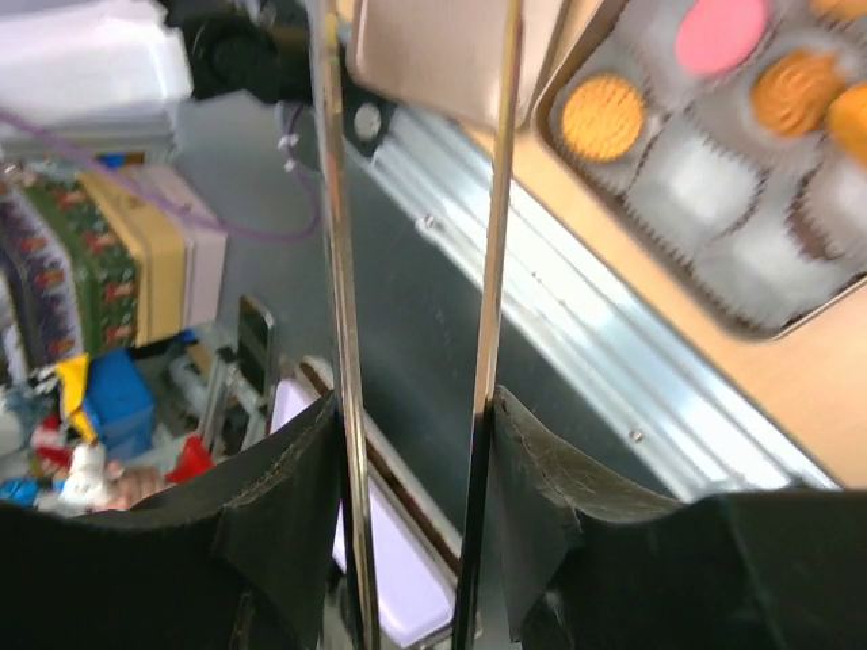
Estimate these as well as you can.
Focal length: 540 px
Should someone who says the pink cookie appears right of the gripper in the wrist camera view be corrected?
no
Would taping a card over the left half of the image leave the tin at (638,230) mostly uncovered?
yes
